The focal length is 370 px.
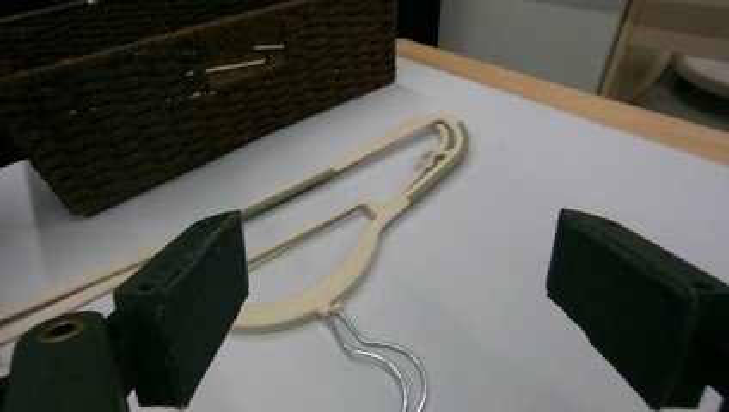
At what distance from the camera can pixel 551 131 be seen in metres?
0.360

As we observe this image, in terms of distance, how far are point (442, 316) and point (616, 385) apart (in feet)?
0.302

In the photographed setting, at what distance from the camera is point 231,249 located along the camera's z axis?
0.289ft

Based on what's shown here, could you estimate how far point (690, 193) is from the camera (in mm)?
280

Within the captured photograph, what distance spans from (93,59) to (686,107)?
188.9 cm

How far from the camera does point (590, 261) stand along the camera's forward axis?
0.275 feet

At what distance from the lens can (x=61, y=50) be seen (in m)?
0.455

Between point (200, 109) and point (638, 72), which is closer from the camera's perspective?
point (200, 109)

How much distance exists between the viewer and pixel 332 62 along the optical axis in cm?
40.4

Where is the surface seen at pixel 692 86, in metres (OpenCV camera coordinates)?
(1.372, -0.503, 1.545)

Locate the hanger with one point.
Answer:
[370, 232]

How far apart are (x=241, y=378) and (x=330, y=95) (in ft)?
1.024

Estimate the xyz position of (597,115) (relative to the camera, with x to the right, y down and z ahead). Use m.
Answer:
(0.256, -0.100, 0.405)

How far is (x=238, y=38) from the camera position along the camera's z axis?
0.332 m

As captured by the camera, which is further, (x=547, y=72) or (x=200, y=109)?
(x=547, y=72)

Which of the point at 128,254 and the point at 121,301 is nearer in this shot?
the point at 121,301

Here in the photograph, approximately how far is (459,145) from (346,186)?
0.110 meters

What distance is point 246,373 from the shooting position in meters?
0.211
